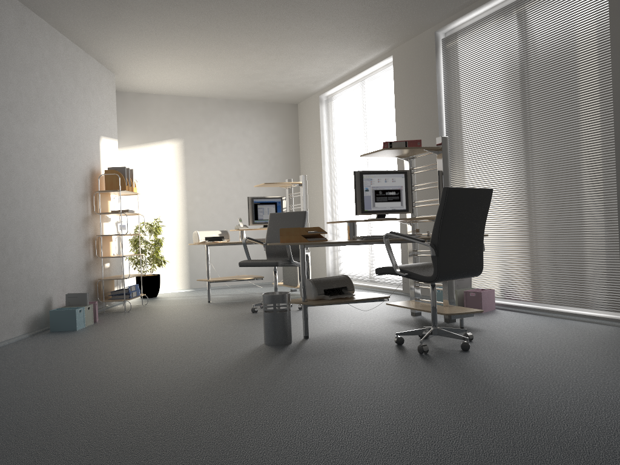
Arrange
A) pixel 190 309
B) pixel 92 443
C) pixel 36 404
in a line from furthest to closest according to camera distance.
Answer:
pixel 190 309 > pixel 36 404 > pixel 92 443

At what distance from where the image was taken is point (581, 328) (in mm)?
4020

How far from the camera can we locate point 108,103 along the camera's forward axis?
6.78 meters

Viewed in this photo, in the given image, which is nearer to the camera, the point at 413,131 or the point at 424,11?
the point at 424,11

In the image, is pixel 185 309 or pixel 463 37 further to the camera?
pixel 185 309

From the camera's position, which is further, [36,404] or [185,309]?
[185,309]

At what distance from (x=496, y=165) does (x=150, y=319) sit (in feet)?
12.2

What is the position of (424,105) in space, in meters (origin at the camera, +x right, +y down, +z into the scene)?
(1.29, -1.42, 6.03)

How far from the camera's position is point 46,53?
17.3 feet

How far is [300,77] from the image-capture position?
755 cm

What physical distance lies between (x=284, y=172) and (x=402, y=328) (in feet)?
16.7

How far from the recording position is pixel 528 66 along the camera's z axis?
4.81m

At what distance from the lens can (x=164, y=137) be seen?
811 centimetres

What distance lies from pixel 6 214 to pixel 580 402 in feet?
14.4

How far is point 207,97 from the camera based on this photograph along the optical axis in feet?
27.5

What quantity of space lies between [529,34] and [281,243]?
290 centimetres

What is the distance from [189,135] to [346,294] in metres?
4.92

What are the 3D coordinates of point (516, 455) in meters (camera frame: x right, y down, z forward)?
(0.71, 0.77, 1.86)

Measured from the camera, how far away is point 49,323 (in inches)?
201

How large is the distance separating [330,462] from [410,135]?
4.95 m

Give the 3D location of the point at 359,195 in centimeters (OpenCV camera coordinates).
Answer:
(42, -31, 453)

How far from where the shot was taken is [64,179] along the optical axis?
553 centimetres

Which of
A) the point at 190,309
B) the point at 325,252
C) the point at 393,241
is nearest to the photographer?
the point at 393,241
